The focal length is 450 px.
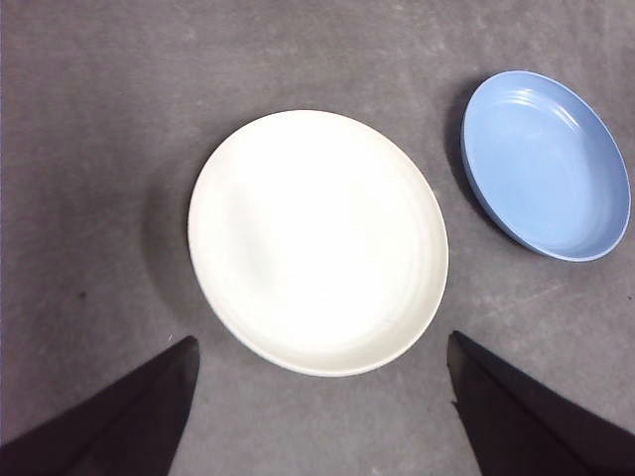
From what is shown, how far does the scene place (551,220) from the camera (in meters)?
0.445

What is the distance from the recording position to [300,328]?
1.050ft

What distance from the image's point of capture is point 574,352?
40.9 centimetres

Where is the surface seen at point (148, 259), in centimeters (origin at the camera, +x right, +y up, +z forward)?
(-12.1, -1.4, 30.9)

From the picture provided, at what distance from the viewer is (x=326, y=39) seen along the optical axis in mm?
421

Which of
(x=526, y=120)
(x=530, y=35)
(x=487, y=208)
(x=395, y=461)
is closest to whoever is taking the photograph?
(x=395, y=461)

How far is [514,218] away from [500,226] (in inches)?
1.22

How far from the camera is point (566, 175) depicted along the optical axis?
0.472 meters

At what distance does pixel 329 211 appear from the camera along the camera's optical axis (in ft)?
1.190

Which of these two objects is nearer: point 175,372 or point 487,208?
point 175,372

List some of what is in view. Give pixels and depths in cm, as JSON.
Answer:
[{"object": "blue plate", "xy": [547, 164], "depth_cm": 46.8}, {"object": "white plate", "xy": [318, 242], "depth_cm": 35.0}]

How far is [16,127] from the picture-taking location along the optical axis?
0.998 ft

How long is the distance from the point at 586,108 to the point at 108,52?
46.3 cm

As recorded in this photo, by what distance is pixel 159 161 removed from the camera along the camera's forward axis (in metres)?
0.332

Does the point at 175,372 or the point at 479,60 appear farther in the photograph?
the point at 479,60

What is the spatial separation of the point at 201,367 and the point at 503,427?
24.4cm

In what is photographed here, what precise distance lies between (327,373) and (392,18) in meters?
0.359

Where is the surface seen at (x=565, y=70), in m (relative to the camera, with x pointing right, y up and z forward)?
(0.282, 0.197, 0.531)
